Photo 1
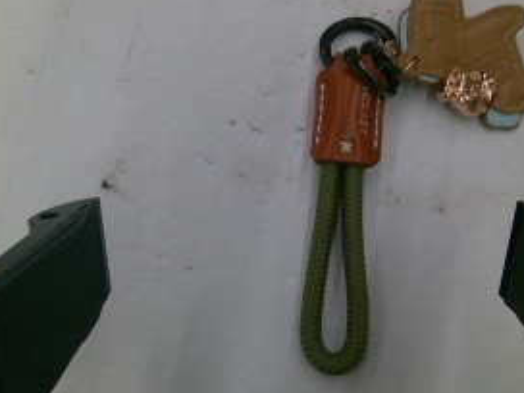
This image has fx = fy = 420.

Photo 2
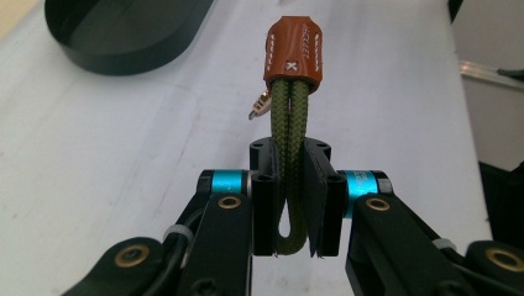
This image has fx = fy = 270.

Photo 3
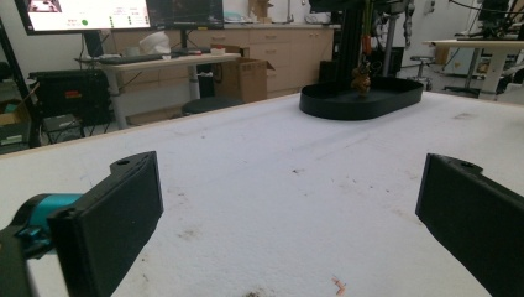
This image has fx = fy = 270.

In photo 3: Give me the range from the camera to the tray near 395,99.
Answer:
The range from the camera to the tray near 395,99 is 0.470 m.
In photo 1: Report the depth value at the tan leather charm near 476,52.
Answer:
In camera coordinates, the tan leather charm near 476,52 has a depth of 0.142 m.
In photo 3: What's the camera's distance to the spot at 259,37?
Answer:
The spot at 259,37 is at a depth of 2.767 m.
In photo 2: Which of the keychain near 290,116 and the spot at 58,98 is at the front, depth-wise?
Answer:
Measured from the camera, the closer of the keychain near 290,116 and the spot at 58,98 is the keychain near 290,116.
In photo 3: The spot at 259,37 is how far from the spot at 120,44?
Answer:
As the crow flies, the spot at 120,44 to the spot at 259,37 is 1.540 m.
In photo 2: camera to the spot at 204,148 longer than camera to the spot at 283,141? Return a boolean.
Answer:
true
